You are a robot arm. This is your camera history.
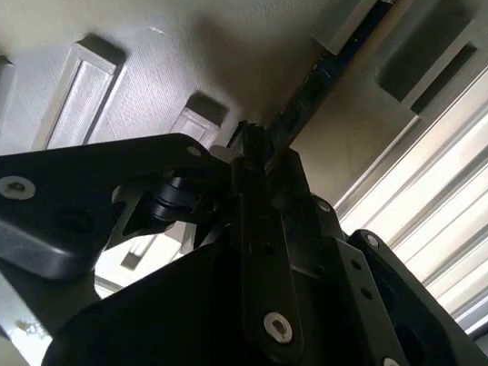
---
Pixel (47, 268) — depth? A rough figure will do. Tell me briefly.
Depth: 3 in.
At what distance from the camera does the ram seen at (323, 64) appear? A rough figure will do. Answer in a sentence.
The camera is 5 in from the ram seen at (323, 64).
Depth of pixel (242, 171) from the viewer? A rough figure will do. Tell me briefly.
Looks like 5 in.
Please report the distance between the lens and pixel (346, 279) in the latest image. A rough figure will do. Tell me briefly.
3 in, roughly.
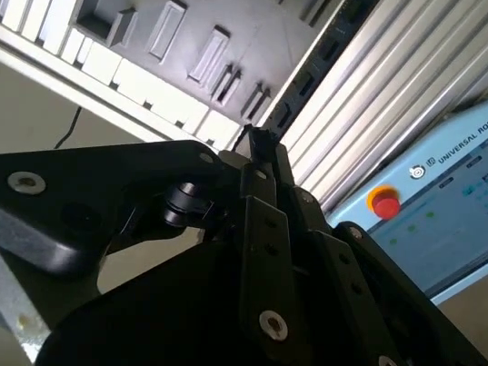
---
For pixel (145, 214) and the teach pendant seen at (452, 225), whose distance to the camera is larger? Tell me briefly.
The teach pendant seen at (452, 225).
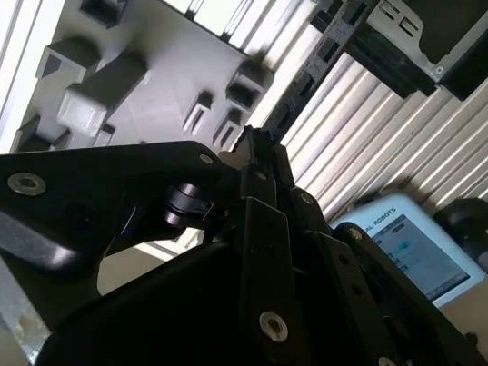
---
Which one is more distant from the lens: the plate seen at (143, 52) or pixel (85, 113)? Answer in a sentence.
The plate seen at (143, 52), it's more distant.
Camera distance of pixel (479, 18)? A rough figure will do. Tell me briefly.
8 in, roughly.
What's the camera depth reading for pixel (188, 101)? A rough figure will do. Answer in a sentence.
I'd estimate 15 in.
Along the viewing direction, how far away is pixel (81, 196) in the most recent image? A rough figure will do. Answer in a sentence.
Pixel (81, 196) in the most recent image sits about 3 in away.
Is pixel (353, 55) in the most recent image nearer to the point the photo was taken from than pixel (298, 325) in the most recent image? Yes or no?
no
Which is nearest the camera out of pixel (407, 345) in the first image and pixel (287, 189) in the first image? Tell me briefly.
Pixel (407, 345) in the first image, I think.
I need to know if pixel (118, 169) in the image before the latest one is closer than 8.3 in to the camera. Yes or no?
yes
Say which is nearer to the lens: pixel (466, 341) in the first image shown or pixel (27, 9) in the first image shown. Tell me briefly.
Pixel (466, 341) in the first image shown, I think.
